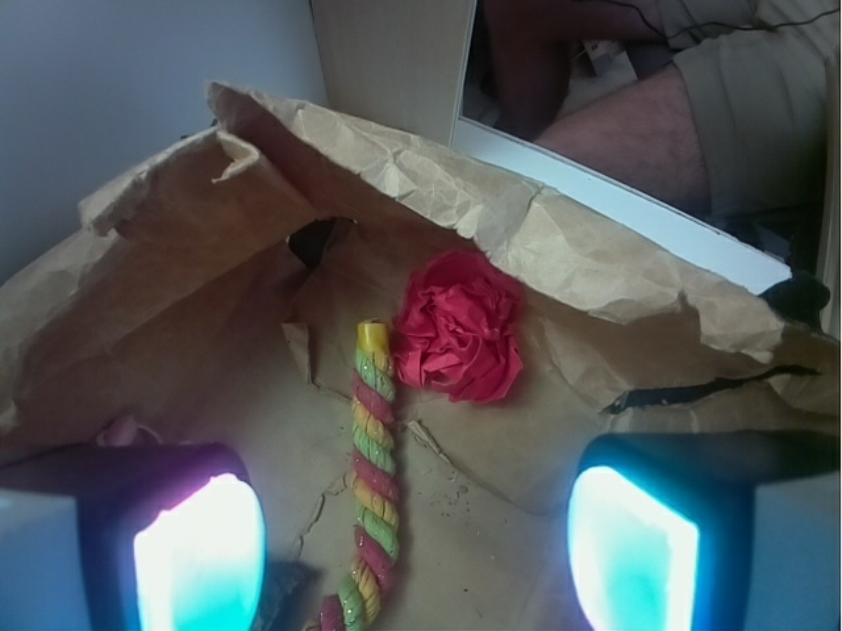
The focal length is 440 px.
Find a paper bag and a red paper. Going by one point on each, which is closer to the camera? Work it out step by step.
Paper bag: at (551, 249), depth ≈ 10.4 cm
Red paper: at (459, 330), depth ≈ 17.2 cm
Depths: 10.4 < 17.2
Closer: paper bag
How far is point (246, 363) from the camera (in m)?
0.207
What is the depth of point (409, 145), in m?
0.099
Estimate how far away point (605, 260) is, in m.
0.099
